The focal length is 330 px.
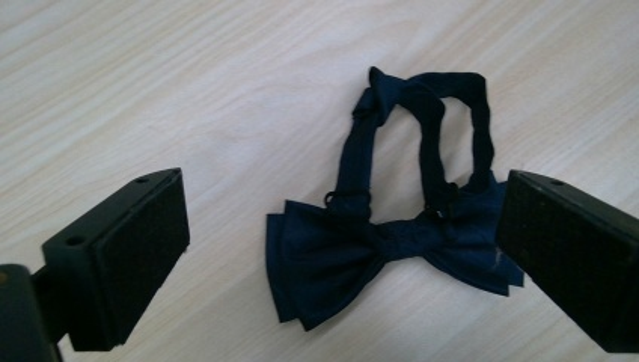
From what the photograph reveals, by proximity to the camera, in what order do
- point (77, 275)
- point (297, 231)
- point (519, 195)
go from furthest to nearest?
1. point (297, 231)
2. point (519, 195)
3. point (77, 275)

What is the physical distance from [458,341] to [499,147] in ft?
0.310

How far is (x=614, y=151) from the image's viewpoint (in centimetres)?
16.0

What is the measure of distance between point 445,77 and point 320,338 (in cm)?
13.9

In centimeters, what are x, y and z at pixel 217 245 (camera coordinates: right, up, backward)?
(-4.9, -3.1, -15.7)

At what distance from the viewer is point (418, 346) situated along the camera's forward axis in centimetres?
14.8

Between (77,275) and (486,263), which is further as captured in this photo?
(486,263)

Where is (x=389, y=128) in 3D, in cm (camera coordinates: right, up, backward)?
(3.5, 2.6, -16.4)

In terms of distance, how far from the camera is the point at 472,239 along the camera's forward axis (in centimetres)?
15.0

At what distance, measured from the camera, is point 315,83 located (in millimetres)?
168

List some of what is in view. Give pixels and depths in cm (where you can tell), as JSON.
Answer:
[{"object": "pale wooden tabletop", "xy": [151, 91], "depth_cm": 17.0}, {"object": "dark navy fabric bow tie", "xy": [377, 249]}]

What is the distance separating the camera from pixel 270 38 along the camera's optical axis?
17.3 cm

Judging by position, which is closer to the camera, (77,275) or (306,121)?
(77,275)

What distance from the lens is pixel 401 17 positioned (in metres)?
0.172

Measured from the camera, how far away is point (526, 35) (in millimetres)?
169

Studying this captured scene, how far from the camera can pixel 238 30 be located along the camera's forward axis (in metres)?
0.174

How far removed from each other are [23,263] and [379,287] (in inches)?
6.76

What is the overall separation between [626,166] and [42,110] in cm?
29.5
